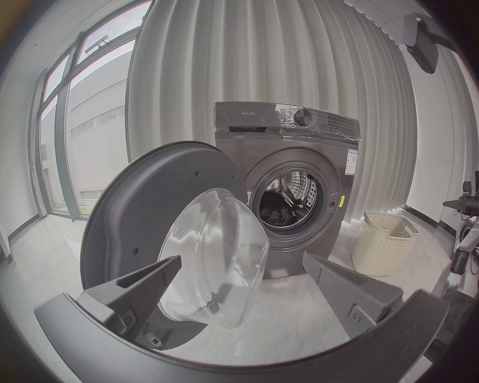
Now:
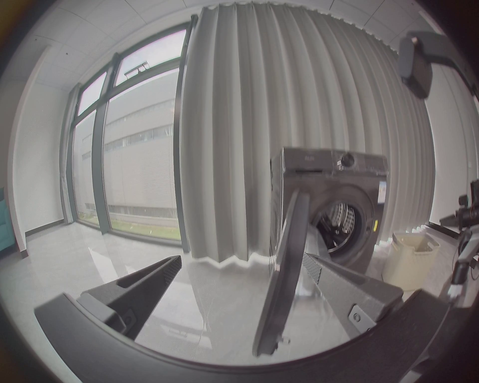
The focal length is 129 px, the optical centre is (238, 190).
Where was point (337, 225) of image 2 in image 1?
[300, 199]
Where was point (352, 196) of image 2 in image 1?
[310, 163]
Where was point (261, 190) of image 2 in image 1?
hidden
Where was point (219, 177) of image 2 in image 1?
hidden
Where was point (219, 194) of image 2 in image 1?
hidden
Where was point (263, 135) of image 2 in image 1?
[216, 98]
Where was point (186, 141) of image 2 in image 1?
[134, 112]
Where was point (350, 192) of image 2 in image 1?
[307, 158]
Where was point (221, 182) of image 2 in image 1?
hidden
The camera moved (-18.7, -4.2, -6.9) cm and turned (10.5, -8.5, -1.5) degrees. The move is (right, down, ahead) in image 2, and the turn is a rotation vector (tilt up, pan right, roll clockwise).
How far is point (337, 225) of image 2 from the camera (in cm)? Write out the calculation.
In image 1: (300, 199)
Lens distortion: too large to triangulate
Estimated depth ≈ 78.6 cm
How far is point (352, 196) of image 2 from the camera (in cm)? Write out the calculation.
In image 1: (310, 163)
Lens distortion: too large to triangulate
Estimated depth ≈ 46.8 cm
